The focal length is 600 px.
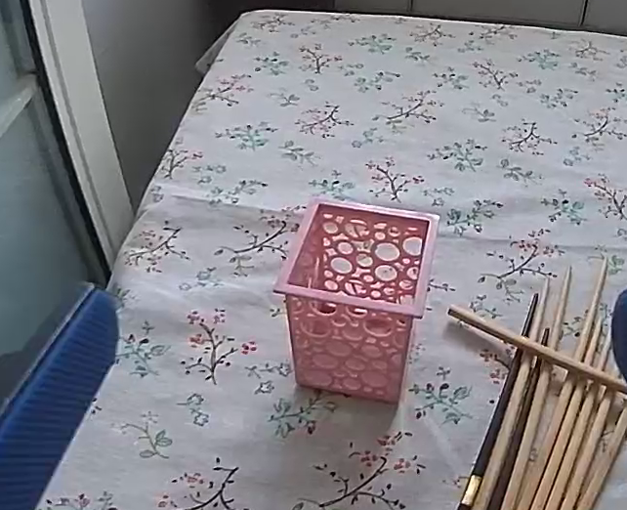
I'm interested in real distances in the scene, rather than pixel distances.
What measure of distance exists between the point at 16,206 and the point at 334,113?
1.040 feet

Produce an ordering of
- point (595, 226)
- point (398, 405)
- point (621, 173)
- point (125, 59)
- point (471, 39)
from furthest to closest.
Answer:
point (125, 59) → point (471, 39) → point (621, 173) → point (595, 226) → point (398, 405)

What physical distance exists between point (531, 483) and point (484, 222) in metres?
0.229

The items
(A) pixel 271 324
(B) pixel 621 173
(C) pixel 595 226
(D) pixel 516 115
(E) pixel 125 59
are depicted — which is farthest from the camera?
(E) pixel 125 59

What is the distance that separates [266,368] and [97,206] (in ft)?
0.797

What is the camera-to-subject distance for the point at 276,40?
2.237ft

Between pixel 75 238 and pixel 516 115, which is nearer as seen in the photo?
pixel 75 238

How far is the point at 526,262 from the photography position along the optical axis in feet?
1.465

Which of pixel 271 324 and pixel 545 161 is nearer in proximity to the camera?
pixel 271 324

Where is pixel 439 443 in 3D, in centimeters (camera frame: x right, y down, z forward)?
(7.3, 11.7, 34.9)

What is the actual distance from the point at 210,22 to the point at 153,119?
297mm

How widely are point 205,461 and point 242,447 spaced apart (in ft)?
0.079

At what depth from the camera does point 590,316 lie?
0.402 m

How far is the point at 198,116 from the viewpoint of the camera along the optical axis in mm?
585

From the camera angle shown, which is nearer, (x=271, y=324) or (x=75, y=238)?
(x=271, y=324)

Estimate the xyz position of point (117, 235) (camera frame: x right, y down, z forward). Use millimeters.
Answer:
(-194, -13, 578)

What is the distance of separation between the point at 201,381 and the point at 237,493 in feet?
0.272

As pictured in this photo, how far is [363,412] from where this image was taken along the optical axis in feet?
1.205

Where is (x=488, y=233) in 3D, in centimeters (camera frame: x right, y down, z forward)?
(14.0, -1.5, 46.9)

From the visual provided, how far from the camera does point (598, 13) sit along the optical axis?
116.0 cm

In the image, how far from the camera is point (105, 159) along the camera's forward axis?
53.6 cm

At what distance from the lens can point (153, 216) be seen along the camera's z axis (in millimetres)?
490

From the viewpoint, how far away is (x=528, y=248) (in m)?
0.456
